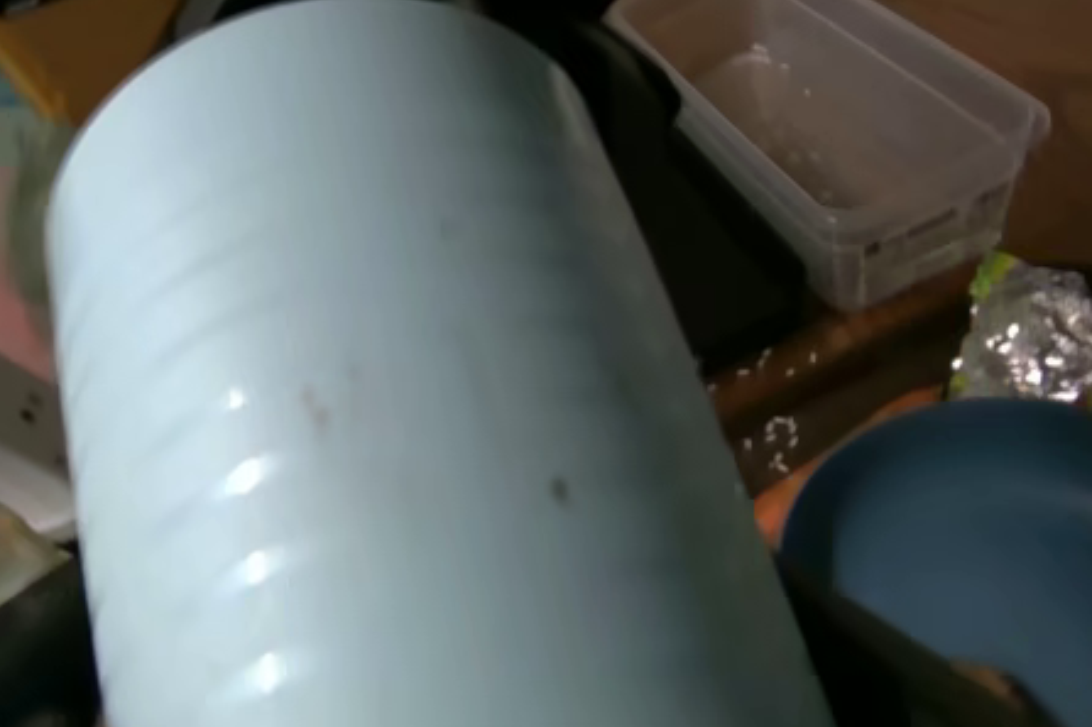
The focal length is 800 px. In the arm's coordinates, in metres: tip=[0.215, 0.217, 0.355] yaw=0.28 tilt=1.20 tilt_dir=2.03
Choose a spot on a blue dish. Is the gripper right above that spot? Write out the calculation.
Blue dish: pixel (1009, 520)
Spot straight below the gripper: (431, 620)
Gap right in the image ≈ 0.155 m
Gap up in the image ≈ 0.158 m
Image right, in the arm's axes = (cos(yaw), sin(yaw)) = (cos(0.28), sin(0.28)) = (0.961, 0.276)
Image up, in the arm's axes = (-sin(yaw), cos(yaw)) = (-0.276, 0.961)
Move = gap right × image right + gap up × image up = 0.155 × (0.961, 0.276) + 0.158 × (-0.276, 0.961) = (0.105, 0.195) m
New position = tip + move = (0.215, 0.217) + (0.105, 0.195) = (0.320, 0.412) m
Length of the move = √(0.105² + 0.195²) = 0.221 m
Lined up (within 0.02 m)? 0.221 ≥ 0.02, so no
